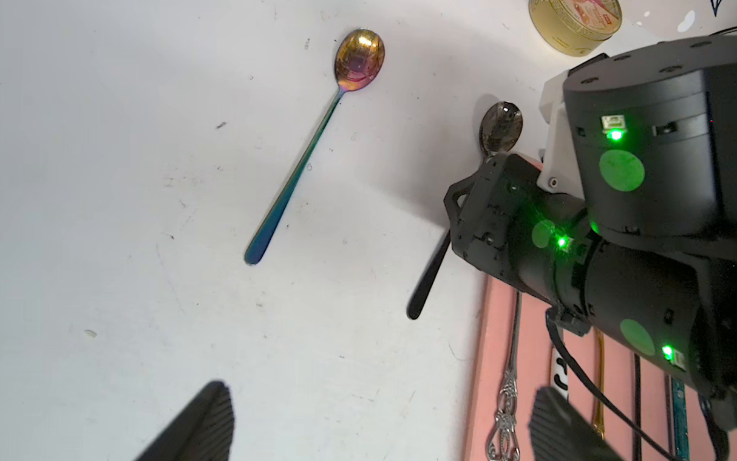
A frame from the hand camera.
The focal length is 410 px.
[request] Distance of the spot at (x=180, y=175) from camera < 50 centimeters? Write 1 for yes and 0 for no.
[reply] 1
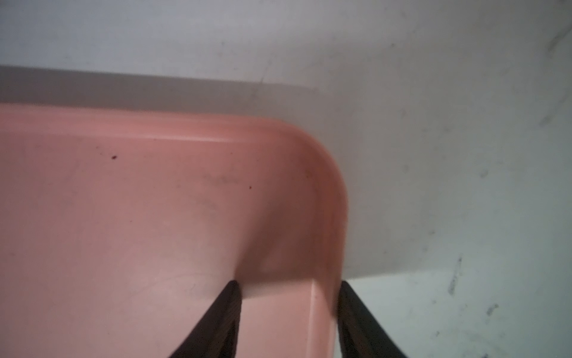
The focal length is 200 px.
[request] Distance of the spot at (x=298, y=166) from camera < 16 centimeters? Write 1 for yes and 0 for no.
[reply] 1
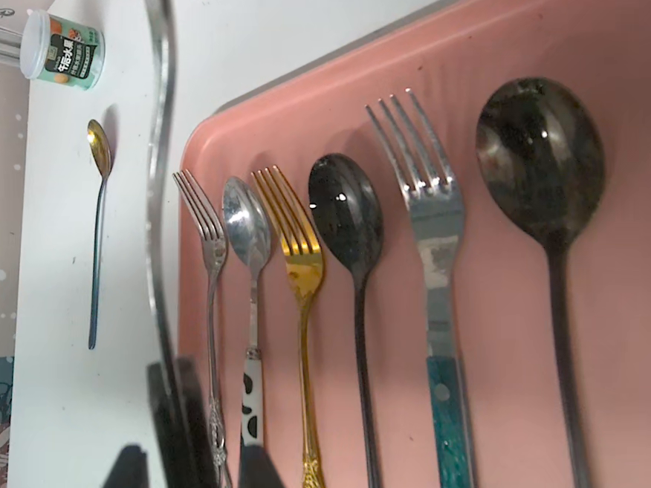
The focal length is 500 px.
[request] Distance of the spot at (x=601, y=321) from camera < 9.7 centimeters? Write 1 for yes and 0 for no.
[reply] 0
